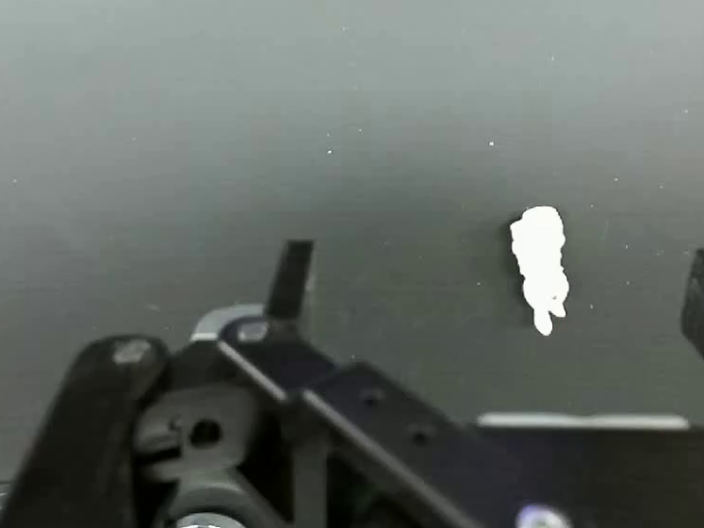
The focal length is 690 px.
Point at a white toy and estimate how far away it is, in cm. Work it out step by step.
Position in the image: (541, 265)
Endpoints: (535, 207), (546, 334)
Size in pixels = sqrt((546 - 535)**2 + (334 - 207)**2) = 127 px
True size ~ 10.2 cm
Distance from the camera = focal length * true size / size in pixels = 690 * 10.2 / 127 = 55.4 cm
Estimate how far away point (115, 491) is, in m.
0.08
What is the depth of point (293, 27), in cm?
48.7
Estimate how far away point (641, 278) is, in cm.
55.3
